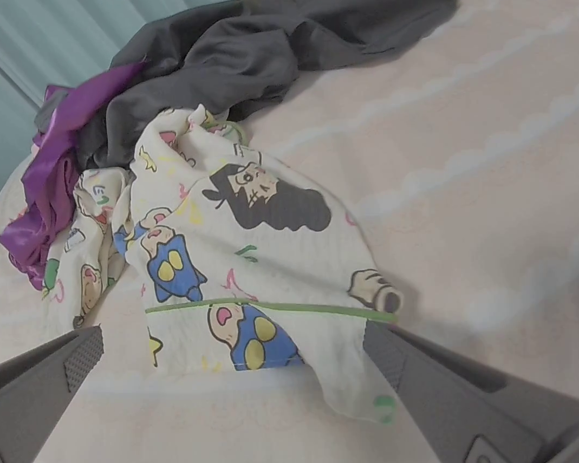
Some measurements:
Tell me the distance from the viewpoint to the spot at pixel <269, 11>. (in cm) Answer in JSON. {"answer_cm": 26.2}
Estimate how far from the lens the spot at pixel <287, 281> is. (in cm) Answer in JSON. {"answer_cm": 13.5}
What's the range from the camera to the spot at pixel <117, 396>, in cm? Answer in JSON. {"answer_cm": 15.1}
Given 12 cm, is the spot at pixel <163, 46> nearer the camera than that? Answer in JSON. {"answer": false}
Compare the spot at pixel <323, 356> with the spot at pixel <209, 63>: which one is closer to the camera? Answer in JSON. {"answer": "spot at pixel <323, 356>"}
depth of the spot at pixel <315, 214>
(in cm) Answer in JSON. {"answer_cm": 15.5}
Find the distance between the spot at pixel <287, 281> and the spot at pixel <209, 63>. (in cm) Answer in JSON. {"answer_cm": 22.0}
